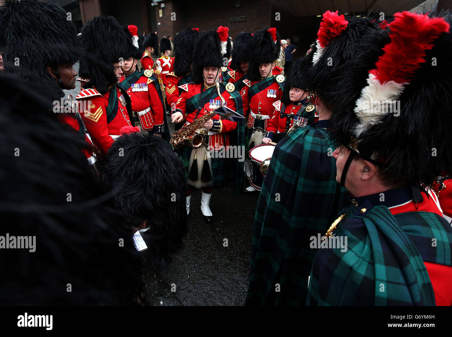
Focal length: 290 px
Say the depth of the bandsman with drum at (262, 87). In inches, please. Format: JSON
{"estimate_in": 132}
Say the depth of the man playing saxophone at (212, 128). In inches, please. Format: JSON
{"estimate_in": 105}
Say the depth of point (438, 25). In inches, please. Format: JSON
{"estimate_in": 38}
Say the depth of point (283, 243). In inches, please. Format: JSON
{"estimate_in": 67}
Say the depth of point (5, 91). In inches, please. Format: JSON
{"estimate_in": 30}
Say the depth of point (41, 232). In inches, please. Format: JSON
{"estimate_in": 29}
